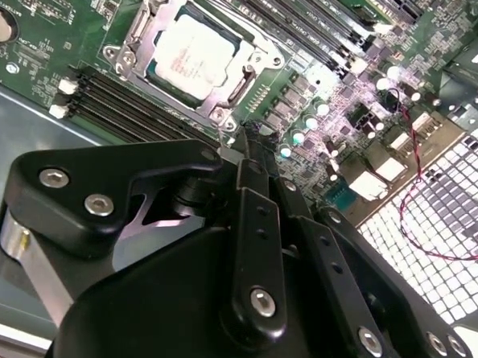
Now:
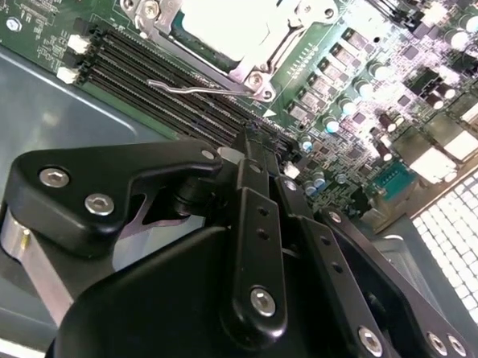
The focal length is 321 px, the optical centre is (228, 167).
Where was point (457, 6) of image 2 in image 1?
[380, 57]
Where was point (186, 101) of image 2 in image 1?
[160, 131]
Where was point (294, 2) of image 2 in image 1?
[247, 54]
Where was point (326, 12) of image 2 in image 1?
[274, 60]
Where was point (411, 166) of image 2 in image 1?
[350, 186]
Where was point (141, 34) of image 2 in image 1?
[121, 77]
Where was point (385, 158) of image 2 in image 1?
[332, 178]
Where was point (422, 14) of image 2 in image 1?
[349, 66]
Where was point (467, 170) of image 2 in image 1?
[395, 190]
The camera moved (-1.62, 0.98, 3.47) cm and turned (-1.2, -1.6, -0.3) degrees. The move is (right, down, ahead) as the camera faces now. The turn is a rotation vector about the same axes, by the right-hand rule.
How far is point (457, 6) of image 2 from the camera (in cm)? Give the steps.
Same point in image 1: (380, 57)
Lens distortion: small
Corrected for the turn = (380, 57) rotated by (1.2, 1.6, 0.3) degrees = (393, 49)
Disparity in x = 393 - 457 = -64 px
Pixels from centre = 393 - 228 = 165 px
Depth = (focal length × move right - pixels from centre × move ahead) / disparity = (321 × (-1.62) - 165 × 3.47) / (-64) = (-520.02 - 572.55) / (-64) = -1092.57 / (-64) = 17.1 cm
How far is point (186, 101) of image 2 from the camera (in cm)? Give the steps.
Same point in image 1: (160, 131)
Lens distortion: small
Corrected for the turn = (160, 131) rotated by (1.2, 1.6, 0.3) degrees = (169, 124)
Disparity in y = 124 - 101 = 23 px
Pixels from centre = 124 - 167 = -43 px
Depth = (focal length × move down - pixels from centre × move ahead) / disparity = (321 × 0.98 - (-43) × 3.47) / 23 = (314.58 - (-149.21)) / 23 = 463.79 / 23 = 20.2 cm
